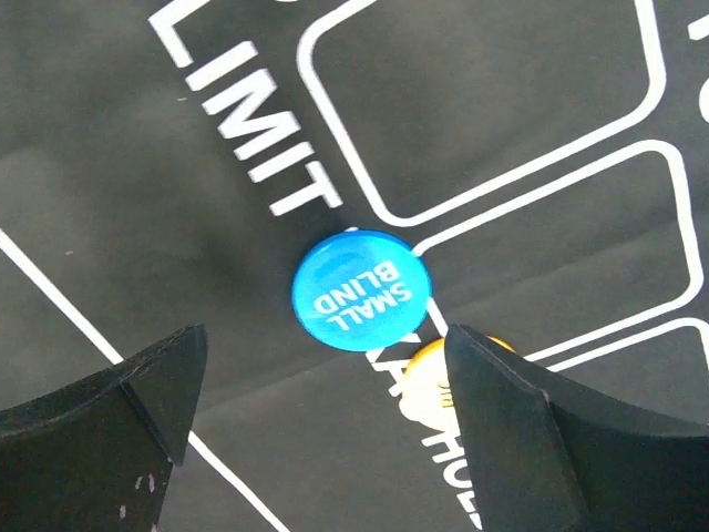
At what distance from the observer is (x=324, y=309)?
178 mm

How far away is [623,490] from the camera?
5.8 centimetres

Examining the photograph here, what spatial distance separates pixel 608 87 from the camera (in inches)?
5.82

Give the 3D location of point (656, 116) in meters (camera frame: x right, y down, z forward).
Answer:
(0.093, -0.046, 0.153)

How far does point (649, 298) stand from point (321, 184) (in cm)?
13.2

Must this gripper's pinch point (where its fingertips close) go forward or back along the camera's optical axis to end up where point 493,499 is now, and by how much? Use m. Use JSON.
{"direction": "back", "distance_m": 0.043}

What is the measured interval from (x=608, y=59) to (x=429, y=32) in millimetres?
54

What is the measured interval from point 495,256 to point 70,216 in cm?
15.2

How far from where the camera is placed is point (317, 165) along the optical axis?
0.157 m

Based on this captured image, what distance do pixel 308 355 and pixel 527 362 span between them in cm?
10.6

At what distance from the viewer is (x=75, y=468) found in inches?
2.92

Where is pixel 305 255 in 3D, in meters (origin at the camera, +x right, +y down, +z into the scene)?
(-0.018, -0.004, 0.173)

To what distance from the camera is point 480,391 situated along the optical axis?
112mm

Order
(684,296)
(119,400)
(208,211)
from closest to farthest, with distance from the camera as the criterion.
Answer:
(119,400) → (208,211) → (684,296)

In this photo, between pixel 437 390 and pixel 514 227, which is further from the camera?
pixel 437 390

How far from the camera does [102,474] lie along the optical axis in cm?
8.3

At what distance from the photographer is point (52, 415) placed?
80mm

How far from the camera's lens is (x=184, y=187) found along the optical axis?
15.9 cm

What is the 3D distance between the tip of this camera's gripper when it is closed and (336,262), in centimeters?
3.0

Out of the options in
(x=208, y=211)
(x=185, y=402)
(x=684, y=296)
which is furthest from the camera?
(x=684, y=296)

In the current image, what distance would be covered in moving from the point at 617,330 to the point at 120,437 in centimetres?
18.2

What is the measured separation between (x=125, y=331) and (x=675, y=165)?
0.207 m

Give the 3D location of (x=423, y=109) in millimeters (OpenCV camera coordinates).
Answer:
(21, -48, 149)

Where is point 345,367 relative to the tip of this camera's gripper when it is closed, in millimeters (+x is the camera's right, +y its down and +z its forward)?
(5, 22, 51)

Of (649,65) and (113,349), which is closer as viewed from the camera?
(649,65)

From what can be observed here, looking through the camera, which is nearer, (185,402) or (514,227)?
(185,402)

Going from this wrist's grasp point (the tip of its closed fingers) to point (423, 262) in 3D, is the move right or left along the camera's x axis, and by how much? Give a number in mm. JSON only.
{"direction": "right", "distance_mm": 34}
